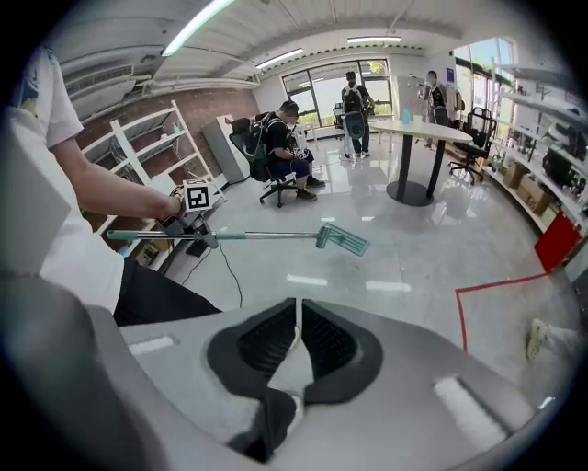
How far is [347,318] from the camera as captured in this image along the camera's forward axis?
73mm

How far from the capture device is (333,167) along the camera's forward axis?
70.45 inches

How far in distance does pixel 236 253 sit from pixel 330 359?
120.1cm

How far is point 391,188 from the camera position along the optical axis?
1.152m

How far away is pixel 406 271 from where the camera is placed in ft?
2.151

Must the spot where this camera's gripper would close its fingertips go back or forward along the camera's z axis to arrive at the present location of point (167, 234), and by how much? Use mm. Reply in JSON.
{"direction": "forward", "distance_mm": 190}

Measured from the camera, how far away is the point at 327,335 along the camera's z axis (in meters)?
0.074

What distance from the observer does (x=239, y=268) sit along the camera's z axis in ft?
3.348

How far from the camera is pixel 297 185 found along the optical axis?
148.8 cm

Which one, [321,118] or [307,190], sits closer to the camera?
[307,190]

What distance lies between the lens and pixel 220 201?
7.032 feet

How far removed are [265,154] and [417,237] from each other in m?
1.477

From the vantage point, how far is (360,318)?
7.1cm

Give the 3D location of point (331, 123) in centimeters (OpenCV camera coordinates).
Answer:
(101.5, -323.1, 336.8)

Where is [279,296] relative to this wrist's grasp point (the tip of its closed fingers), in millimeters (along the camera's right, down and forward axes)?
(-93, 320, 680)

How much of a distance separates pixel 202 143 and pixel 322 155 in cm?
252.5

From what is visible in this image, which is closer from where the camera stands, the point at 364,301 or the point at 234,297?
the point at 364,301

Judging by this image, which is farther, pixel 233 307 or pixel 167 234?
pixel 233 307

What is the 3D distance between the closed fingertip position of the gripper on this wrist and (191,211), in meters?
0.336

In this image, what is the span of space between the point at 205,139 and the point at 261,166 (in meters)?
2.387

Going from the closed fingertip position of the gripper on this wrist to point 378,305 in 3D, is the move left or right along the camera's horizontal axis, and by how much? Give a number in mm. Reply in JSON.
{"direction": "right", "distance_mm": 420}

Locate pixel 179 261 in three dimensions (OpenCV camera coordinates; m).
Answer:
(-1.317, 0.308, 1.281)

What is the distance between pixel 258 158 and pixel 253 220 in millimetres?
644

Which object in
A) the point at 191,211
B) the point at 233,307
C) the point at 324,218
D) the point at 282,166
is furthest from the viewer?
the point at 282,166

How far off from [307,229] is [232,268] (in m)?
0.671

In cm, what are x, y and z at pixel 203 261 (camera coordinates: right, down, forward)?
(-89.0, 26.2, 117.4)

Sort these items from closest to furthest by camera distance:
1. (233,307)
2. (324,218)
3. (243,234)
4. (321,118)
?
(243,234), (233,307), (324,218), (321,118)
